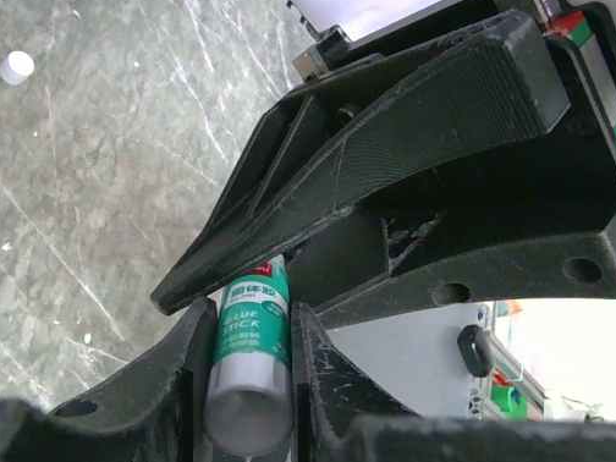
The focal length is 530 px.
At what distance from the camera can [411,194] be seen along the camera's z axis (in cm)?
16.4

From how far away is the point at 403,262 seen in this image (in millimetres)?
146

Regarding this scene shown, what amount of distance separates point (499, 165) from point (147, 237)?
40.0 centimetres

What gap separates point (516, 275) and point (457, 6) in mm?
66

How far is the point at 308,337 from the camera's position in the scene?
4.33 inches

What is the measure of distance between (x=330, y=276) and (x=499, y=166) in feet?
0.187

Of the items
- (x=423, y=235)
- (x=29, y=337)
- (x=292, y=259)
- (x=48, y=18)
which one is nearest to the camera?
(x=423, y=235)

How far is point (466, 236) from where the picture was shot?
0.139m

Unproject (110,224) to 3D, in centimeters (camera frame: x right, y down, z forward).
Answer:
(-17.4, -0.6, 45.6)

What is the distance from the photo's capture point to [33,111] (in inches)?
16.71

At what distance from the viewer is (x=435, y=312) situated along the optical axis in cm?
85.9

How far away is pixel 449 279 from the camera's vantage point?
0.141m

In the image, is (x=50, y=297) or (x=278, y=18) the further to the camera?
(x=278, y=18)

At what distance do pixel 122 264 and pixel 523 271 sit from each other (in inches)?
15.42

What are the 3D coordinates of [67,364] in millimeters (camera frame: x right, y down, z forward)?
(-190, 106, 403)

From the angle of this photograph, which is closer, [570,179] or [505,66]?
[505,66]

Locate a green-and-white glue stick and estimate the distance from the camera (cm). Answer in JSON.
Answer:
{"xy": [252, 337], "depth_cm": 11.8}

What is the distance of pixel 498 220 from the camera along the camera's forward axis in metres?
0.137
